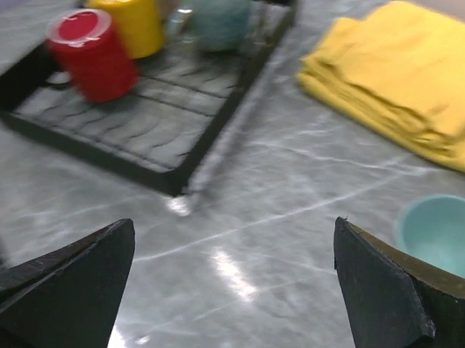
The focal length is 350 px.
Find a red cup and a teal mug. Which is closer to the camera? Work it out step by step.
Red cup: at (84, 44), depth ≈ 40.4 cm
Teal mug: at (213, 13), depth ≈ 45.7 cm
Compare the depths: 40.4 < 45.7
Answer: red cup
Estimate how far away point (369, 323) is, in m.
0.10
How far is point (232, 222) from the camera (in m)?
0.39
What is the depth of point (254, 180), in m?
0.42
